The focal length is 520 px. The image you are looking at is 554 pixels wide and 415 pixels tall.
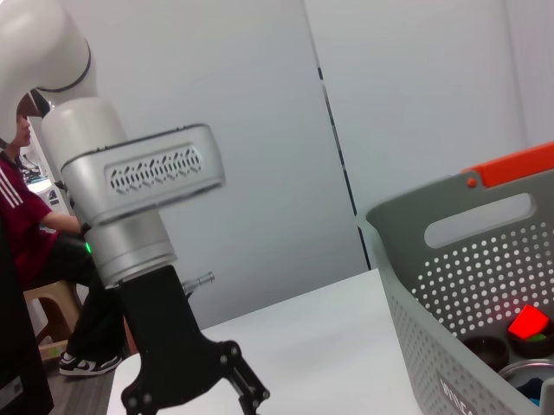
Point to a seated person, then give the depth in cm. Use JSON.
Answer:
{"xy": [27, 217], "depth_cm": 186.7}

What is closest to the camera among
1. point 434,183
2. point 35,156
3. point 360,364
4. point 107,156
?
point 107,156

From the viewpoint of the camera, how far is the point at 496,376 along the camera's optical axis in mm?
278

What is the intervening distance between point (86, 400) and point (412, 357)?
1939mm

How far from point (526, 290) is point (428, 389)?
0.195m

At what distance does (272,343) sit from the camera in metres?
0.678

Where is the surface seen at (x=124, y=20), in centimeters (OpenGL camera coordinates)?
(-22.3, 27.0, -74.9)

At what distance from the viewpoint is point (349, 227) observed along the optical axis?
2.857 ft

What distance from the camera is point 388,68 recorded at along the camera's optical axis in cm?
79.7

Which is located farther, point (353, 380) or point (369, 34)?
point (369, 34)

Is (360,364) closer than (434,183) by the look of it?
No

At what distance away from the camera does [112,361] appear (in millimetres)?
2248

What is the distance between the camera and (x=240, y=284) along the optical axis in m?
0.873

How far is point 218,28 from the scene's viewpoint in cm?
76.6

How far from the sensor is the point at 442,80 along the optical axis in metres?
0.805

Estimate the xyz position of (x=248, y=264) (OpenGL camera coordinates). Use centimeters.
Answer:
(-5.5, -9.0, -86.7)

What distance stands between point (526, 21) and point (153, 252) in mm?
624

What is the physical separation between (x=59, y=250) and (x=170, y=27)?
156.7 centimetres
